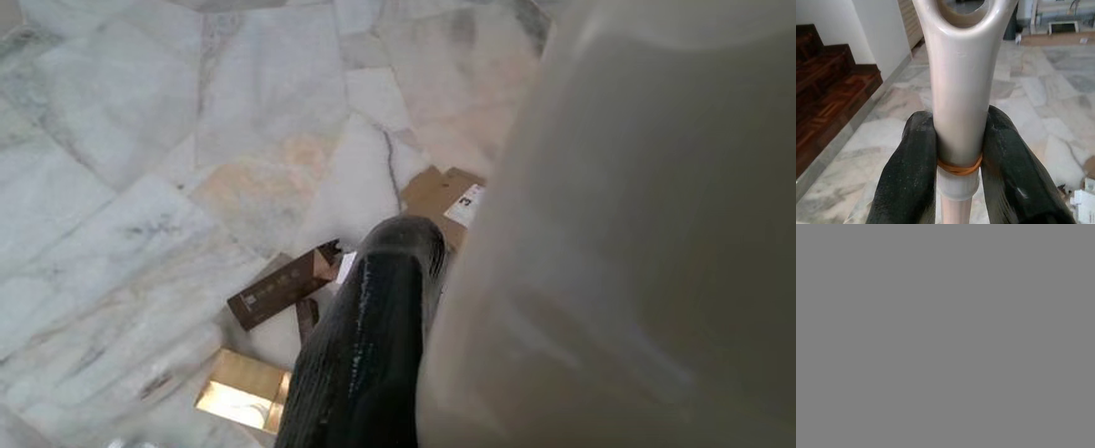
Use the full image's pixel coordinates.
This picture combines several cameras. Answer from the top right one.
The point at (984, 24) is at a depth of 6 centimeters.
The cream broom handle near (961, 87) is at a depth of 6 centimeters.
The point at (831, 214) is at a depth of 93 centimeters.
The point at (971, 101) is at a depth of 7 centimeters.
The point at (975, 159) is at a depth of 9 centimeters.
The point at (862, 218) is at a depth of 89 centimeters.
